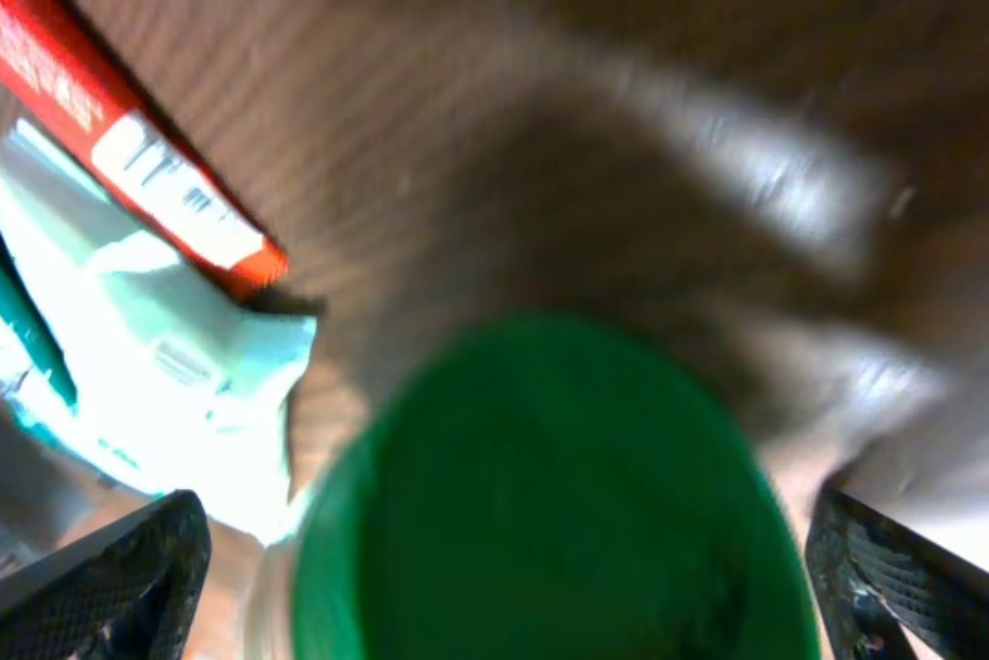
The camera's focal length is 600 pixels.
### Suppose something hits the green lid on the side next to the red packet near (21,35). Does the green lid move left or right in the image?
Right.

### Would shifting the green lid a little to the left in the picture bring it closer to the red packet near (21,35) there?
Yes.

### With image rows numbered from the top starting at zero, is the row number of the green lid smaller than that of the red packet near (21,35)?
No.

